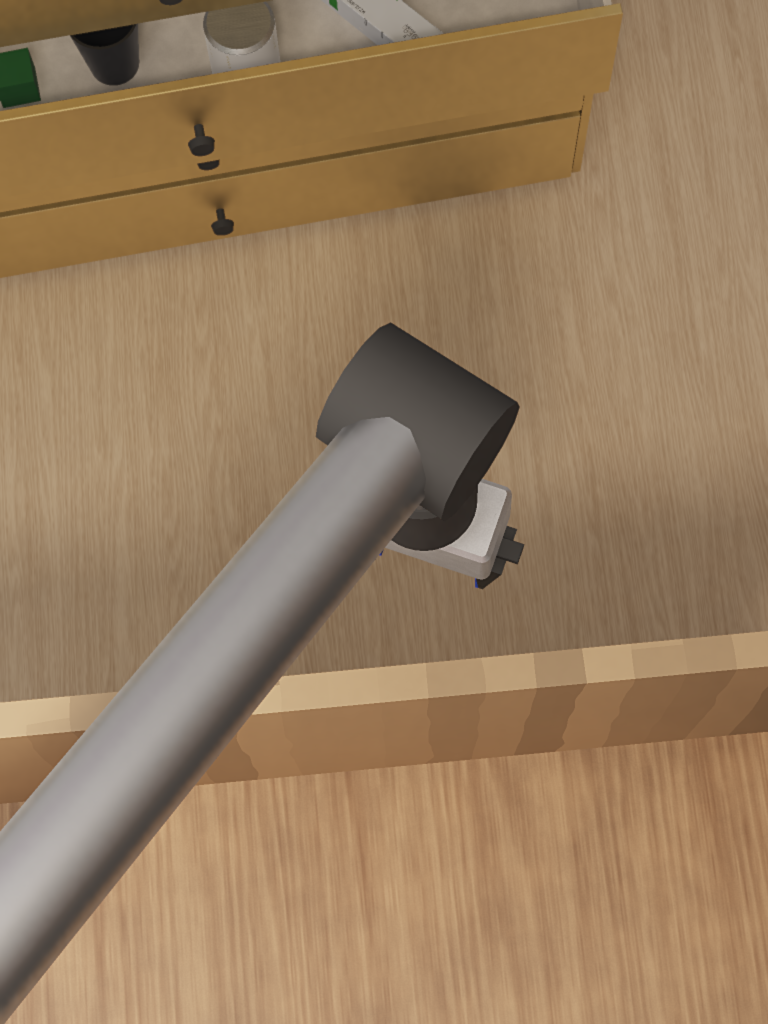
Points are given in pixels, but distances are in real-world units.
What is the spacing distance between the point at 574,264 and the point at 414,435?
5.070 feet

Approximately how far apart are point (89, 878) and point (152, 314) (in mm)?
1661

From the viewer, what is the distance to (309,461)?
2.32m

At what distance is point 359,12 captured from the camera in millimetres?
2056

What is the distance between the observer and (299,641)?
2.759 ft

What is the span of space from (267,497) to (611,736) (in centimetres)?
111.8

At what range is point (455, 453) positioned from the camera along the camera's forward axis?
87.7 cm

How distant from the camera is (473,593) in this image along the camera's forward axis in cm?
226.3

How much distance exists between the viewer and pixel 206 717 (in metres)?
0.81

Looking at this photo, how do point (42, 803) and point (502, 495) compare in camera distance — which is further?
point (502, 495)

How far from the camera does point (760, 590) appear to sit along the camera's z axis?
2258 millimetres

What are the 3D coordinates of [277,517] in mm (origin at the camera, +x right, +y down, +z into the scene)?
(-48, 2, 859)

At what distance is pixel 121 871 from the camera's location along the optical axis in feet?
2.58

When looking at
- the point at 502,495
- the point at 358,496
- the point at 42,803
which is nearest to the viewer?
the point at 42,803

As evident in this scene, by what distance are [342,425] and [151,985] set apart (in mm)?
497

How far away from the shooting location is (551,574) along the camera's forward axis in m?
2.27

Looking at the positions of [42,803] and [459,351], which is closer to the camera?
[42,803]

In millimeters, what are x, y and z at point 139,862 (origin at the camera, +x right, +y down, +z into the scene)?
(-159, 229, 1253)

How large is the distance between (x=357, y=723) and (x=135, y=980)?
255 mm

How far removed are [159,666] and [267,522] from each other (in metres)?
0.09

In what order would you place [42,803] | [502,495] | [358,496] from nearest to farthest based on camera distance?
[42,803] → [358,496] → [502,495]

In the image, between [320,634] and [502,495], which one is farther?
[320,634]

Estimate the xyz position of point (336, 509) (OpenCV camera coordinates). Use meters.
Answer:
(-0.021, -0.001, 0.856)
